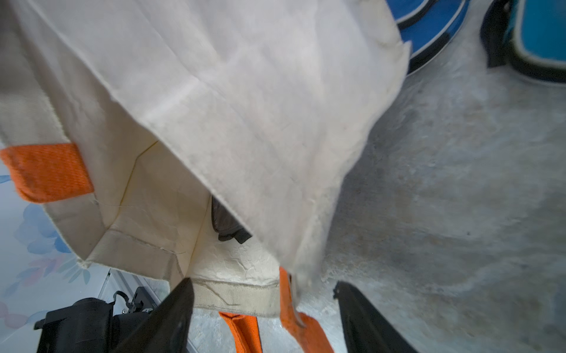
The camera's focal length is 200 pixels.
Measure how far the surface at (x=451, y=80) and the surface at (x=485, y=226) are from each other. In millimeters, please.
147mm

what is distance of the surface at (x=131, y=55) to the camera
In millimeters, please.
81mm

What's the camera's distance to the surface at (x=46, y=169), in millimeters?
144mm

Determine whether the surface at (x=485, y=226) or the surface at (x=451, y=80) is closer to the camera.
the surface at (x=485, y=226)

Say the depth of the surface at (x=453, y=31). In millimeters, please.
209mm

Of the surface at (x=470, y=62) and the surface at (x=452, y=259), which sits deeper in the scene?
the surface at (x=470, y=62)

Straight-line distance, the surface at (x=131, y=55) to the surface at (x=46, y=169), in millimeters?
130mm

